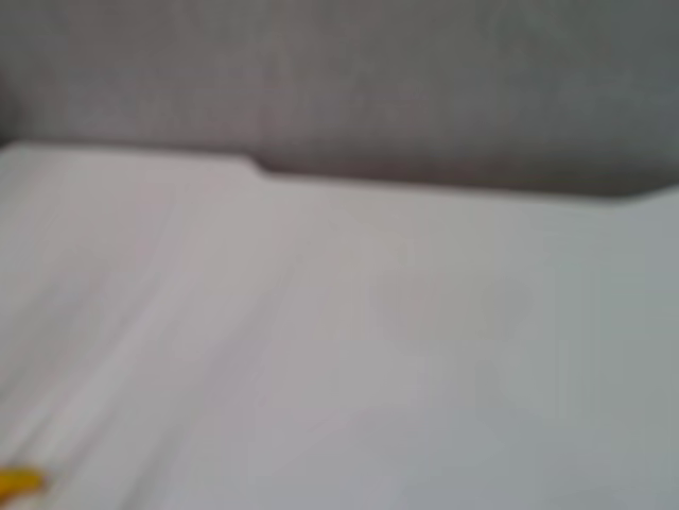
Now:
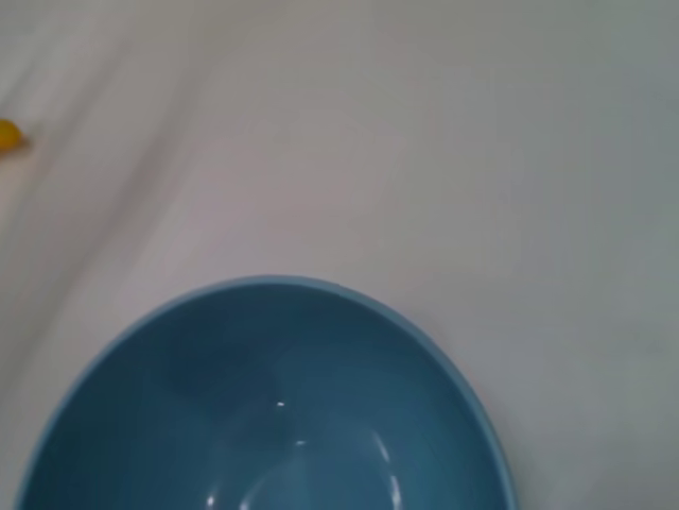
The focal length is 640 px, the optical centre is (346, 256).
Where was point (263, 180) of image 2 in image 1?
out of view
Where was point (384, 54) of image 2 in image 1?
[326, 436]
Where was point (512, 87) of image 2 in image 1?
[418, 468]
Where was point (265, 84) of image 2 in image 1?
[236, 457]
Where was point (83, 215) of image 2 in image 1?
out of view
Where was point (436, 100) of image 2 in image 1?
[363, 476]
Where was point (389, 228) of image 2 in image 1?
out of view
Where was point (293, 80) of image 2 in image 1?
[257, 454]
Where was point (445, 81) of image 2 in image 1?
[370, 460]
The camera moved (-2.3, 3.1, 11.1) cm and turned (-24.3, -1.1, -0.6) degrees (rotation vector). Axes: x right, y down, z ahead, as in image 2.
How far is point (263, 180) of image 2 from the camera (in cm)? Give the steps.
Match in image 1: out of view, so can't triangulate
Depth ≈ 29.6 cm
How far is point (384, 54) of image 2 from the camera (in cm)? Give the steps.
Match in image 1: (326, 436)
Lens distortion: small
Corrected for the turn = (326, 436) rotated by (24.3, 1.1, 0.6) degrees = (338, 159)
Parallax in y = 159 - 54 = 105 px
Pixels from centre = 159 - 256 = -97 px
Depth = (focal length * move down - pixels from centre * move ahead) / parallax = (640 * 3.1 - (-97) * 11.1) / 105 = (1984 - (-1076.7)) / 105 = 3060.7 / 105 = 29.1 cm
